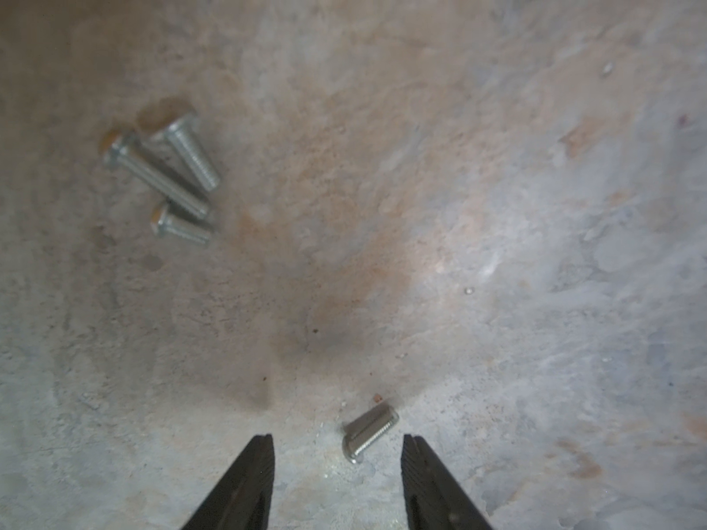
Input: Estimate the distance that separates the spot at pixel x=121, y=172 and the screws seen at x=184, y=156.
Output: Just about 1.6 centimetres.
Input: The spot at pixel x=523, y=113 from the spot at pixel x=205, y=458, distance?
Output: About 14.3 centimetres apart.
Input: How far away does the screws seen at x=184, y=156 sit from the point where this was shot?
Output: It's 6.5 centimetres away.
